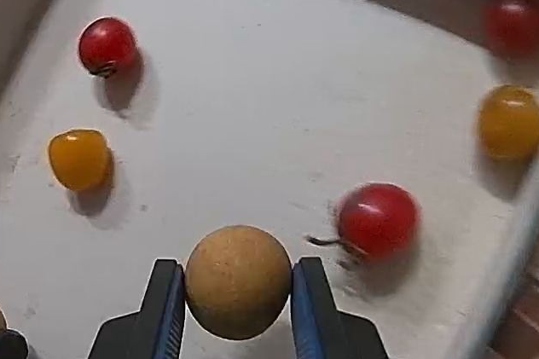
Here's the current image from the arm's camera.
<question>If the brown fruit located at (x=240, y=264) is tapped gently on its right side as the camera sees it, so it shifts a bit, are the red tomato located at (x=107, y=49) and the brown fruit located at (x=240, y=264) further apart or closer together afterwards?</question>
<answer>closer together</answer>
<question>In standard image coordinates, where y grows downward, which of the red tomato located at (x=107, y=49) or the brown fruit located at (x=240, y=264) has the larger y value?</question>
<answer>the brown fruit</answer>
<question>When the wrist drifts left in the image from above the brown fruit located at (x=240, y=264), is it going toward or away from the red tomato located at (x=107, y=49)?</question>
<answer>toward</answer>
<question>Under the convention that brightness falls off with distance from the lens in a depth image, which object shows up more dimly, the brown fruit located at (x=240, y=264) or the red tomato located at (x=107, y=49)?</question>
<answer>the red tomato</answer>
